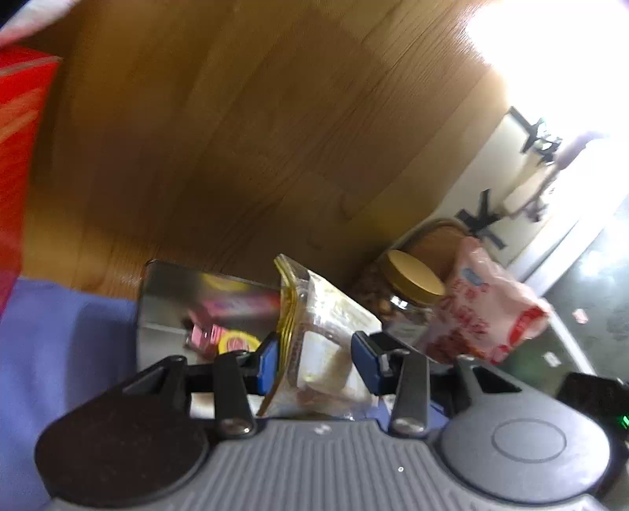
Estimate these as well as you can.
Query: What's the distance to point (400,53) from the camera position? Give it in cm.
Result: ~18.7cm
Query: What's the distance to point (521,78) from the camera position? Give it in cm.
Result: ~23.5cm
Query: What's the distance to point (285,219) from the camera position? Give it in cm.
Result: ~28.7cm
Query: What's the distance to point (422,497) from the camera position? Give it in cm.
Result: ~3.8cm
